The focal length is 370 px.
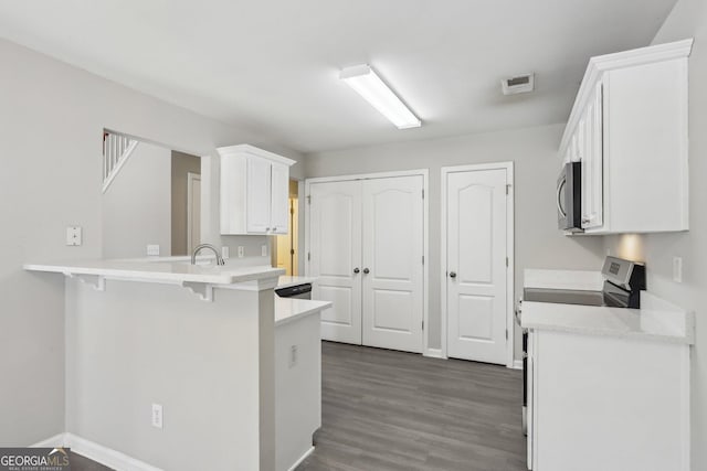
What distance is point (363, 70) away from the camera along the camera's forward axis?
7.93 feet

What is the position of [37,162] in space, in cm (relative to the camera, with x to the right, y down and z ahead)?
(-190, -44, 221)

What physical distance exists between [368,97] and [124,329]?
7.35 ft

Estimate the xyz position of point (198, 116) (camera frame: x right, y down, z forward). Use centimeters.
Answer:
(-140, -107, 332)

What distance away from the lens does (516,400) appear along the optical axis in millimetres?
3021

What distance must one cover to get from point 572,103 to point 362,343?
340 centimetres

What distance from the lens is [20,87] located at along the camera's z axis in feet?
7.04

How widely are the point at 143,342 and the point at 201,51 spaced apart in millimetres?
1738

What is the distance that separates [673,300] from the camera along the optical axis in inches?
69.6

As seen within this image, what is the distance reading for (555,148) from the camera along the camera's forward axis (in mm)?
3713

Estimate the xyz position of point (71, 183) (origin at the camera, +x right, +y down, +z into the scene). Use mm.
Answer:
(-1824, -336, 2385)

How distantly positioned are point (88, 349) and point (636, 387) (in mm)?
2947

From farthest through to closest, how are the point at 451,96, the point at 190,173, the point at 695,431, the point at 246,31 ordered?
the point at 190,173 > the point at 451,96 > the point at 246,31 > the point at 695,431

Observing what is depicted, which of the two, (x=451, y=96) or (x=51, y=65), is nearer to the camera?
(x=51, y=65)

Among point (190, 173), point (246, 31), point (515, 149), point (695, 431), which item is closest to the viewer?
point (695, 431)

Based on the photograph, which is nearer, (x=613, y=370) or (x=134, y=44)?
(x=613, y=370)

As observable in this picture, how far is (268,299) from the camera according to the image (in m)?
1.73

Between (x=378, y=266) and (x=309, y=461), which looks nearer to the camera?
(x=309, y=461)

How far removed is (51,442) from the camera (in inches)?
90.3

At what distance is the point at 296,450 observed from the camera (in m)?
2.15

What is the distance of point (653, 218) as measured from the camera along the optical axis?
5.34 ft

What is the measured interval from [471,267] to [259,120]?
271 cm

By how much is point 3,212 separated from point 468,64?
2.93 metres
